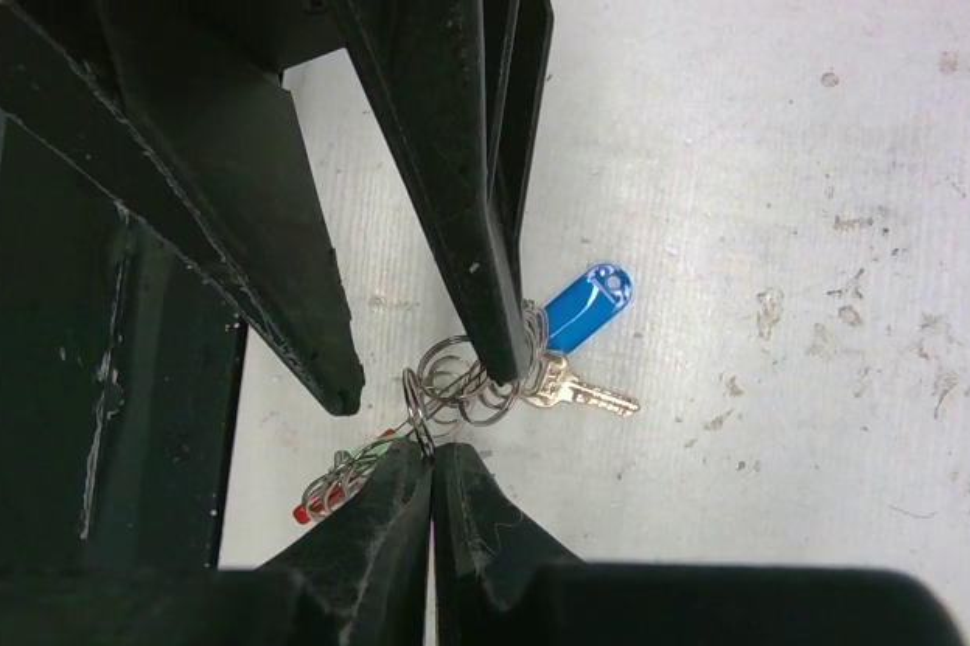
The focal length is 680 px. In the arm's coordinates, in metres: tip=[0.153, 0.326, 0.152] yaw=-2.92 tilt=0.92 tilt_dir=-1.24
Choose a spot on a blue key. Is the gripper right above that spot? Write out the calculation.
Blue key: pixel (588, 303)
Where the gripper would land: (482, 427)
Offset right in the image ≈ 0.045 m
Offset up in the image ≈ 0.053 m
Image right, in the arm's axes = (cos(yaw), sin(yaw)) = (cos(-2.92), sin(-2.92)) = (-0.976, -0.220)
Image up, in the arm's axes = (-sin(yaw), cos(yaw)) = (0.220, -0.976)
Move = offset right * image right + offset up * image up = 0.045 * (-0.976, -0.220) + 0.053 * (0.220, -0.976) = (-0.032, -0.062) m
New position = tip + move = (0.153, 0.326) + (-0.032, -0.062) = (0.121, 0.264) m
Distance to move = sqrt((-0.032)^2 + (-0.062)^2) = 0.070 m
Lined up (within 0.02 m)? 0.070 >= 0.02, so no
